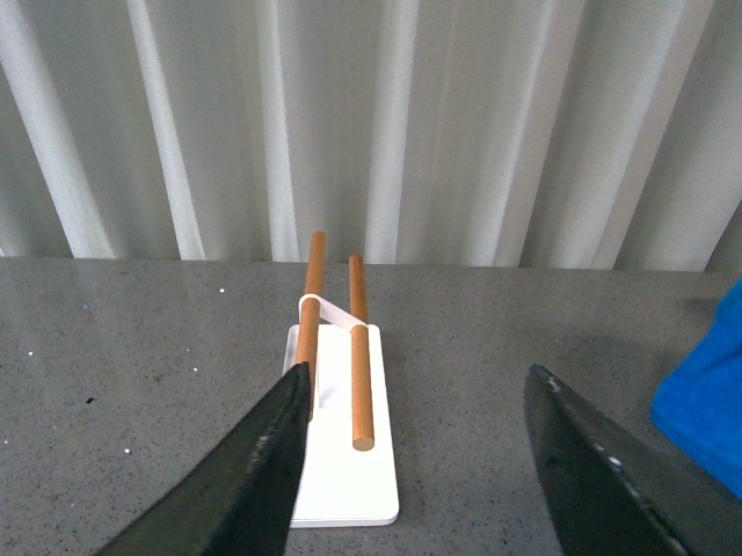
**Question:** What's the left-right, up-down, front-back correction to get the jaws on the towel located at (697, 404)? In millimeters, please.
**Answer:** 264 mm to the right / 208 mm down / 203 mm forward

